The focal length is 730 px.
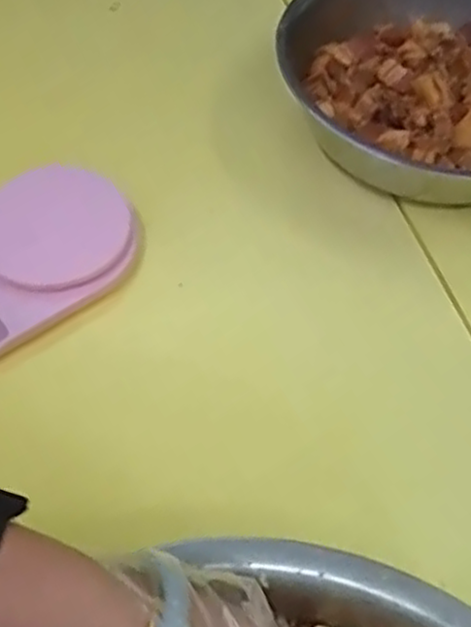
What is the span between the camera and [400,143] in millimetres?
714

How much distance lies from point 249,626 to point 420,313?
39.5cm

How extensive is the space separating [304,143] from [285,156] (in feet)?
0.072

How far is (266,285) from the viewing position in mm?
670

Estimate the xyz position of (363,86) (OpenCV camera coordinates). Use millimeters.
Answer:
(129, -231, 756)

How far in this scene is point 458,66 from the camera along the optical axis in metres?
0.769

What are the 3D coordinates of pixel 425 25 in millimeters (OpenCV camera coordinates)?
(201, -307, 797)

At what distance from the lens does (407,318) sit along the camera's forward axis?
662 millimetres

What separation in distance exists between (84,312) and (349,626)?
34.4 centimetres

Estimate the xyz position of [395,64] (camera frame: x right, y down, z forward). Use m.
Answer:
(0.163, -0.256, 0.765)

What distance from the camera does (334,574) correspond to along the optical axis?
39.8cm

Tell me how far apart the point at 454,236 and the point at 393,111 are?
5.48 inches

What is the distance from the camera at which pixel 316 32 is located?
78.2 cm

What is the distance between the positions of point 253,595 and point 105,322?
0.331 m

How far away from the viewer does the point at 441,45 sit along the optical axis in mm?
784

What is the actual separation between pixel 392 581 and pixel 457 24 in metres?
0.670

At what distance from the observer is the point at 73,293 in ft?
2.075

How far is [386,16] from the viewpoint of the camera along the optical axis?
2.587ft
